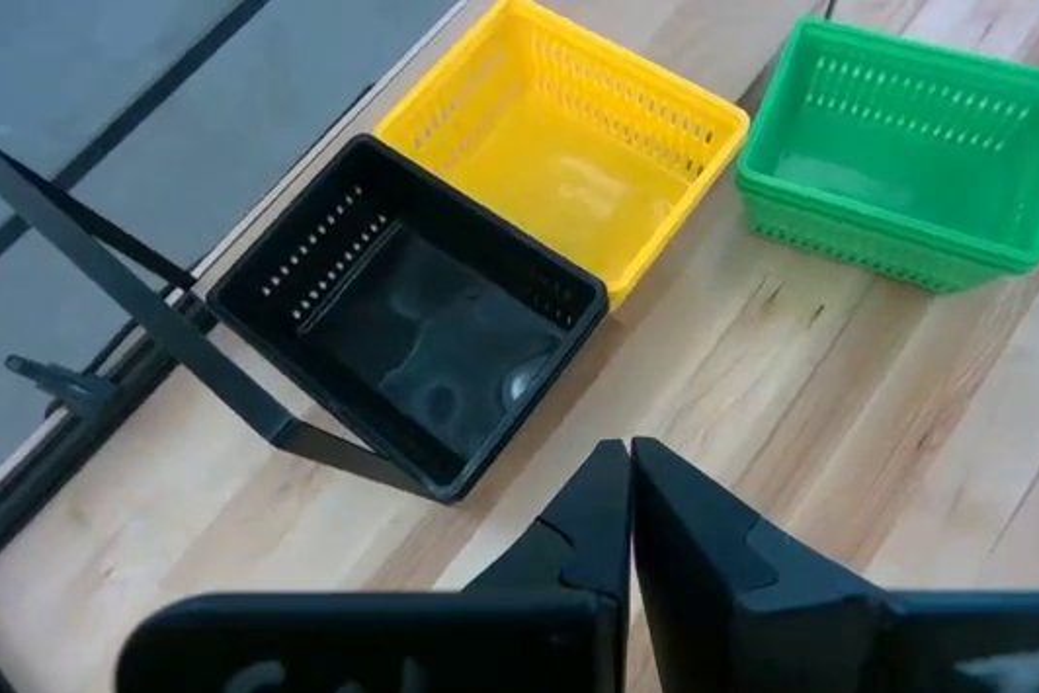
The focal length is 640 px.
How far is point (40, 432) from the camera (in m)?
0.40
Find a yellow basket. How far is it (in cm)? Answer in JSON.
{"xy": [575, 137], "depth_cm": 39.7}
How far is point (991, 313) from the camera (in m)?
0.36
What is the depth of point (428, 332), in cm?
35.9
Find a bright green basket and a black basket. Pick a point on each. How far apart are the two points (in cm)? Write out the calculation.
Bright green basket: pixel (905, 164), depth ≈ 39.7 cm
Black basket: pixel (418, 313), depth ≈ 36.1 cm
Difference in the image plane ≈ 31.3 cm
Depth difference = 39.7 - 36.1 = 3.6 cm
Straight-line distance = √(difference in the image plane² + depth difference²) = √(31.3² + 3.6²) = 31.5 cm
